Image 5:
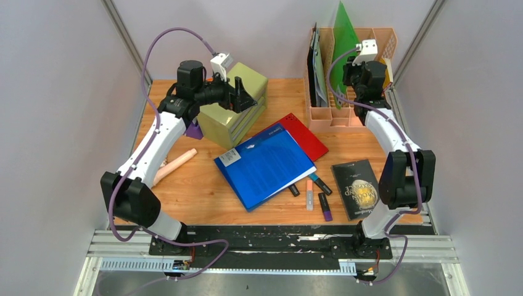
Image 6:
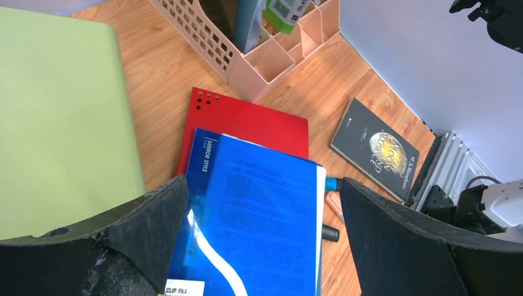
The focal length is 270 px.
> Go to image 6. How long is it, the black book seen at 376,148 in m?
0.220m
